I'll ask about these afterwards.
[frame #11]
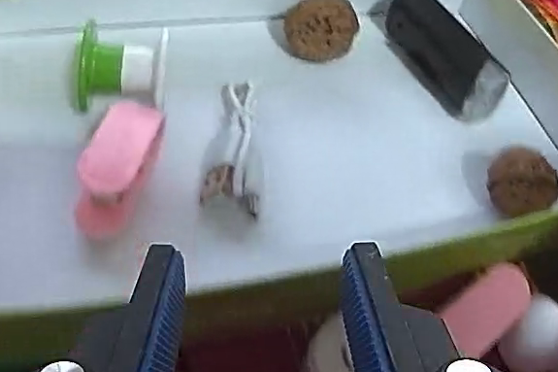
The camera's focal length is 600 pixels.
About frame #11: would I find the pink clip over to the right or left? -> Left.
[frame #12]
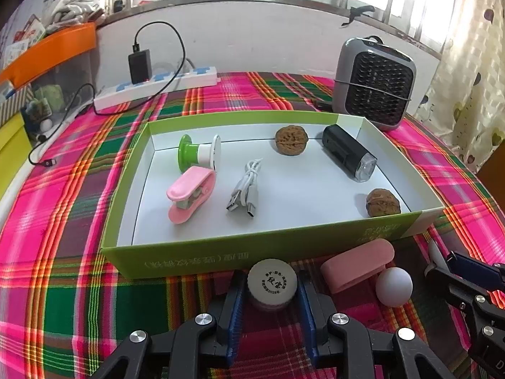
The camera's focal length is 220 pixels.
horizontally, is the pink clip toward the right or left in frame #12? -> Right.
